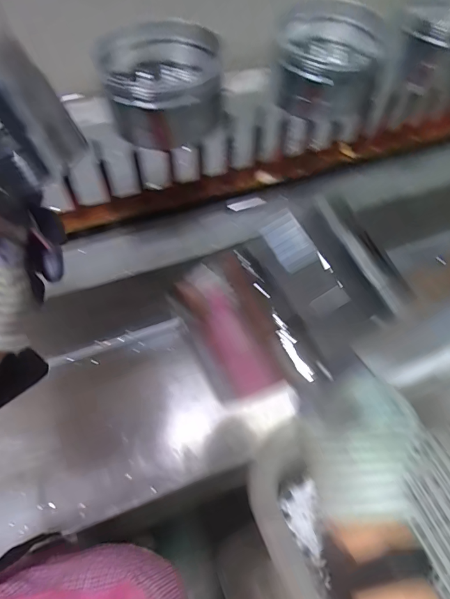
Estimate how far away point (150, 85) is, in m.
0.420
